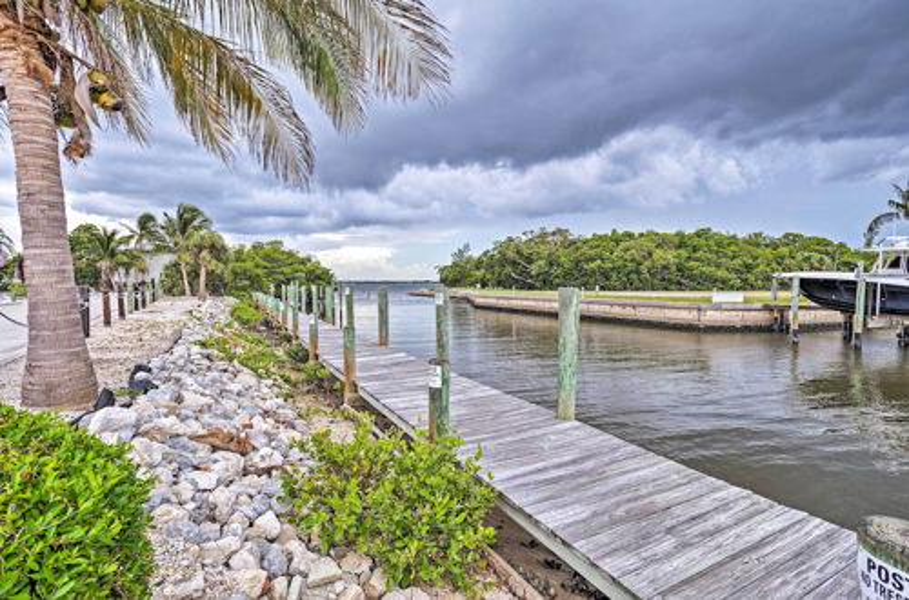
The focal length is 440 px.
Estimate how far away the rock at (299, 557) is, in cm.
296.0
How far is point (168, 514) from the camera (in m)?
3.02
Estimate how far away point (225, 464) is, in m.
3.97
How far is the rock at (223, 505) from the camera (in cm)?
331.6
